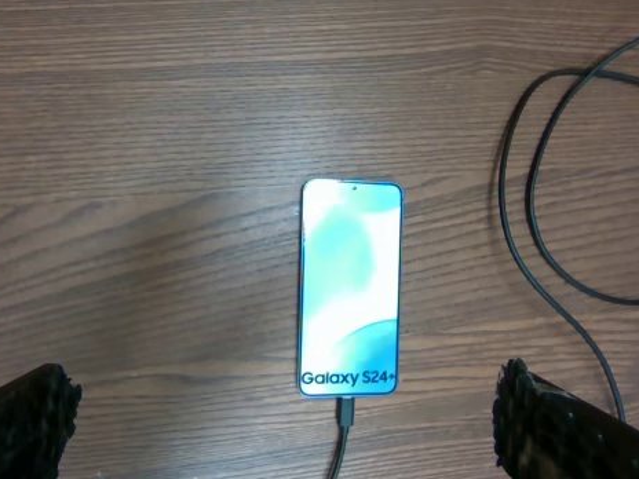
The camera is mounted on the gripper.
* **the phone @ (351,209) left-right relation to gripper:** right
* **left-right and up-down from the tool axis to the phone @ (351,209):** 45mm right, 58mm down
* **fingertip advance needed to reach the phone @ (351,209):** 232mm
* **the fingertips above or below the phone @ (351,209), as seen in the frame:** below
